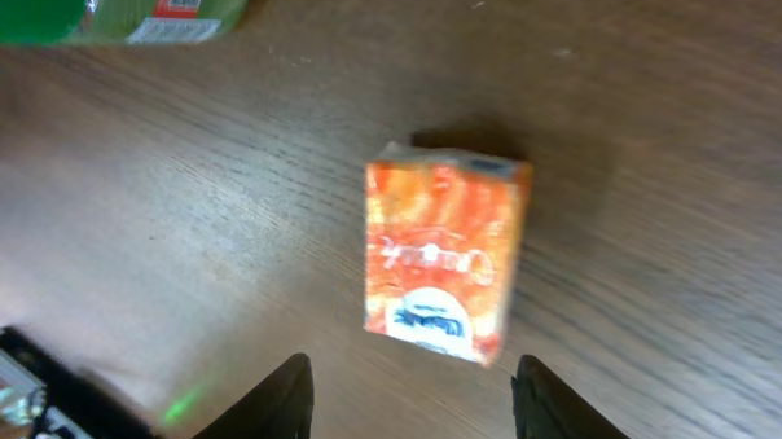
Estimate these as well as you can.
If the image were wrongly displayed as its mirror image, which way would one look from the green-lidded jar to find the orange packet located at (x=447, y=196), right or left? left
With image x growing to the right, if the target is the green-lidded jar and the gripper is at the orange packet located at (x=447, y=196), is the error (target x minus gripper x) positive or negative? negative
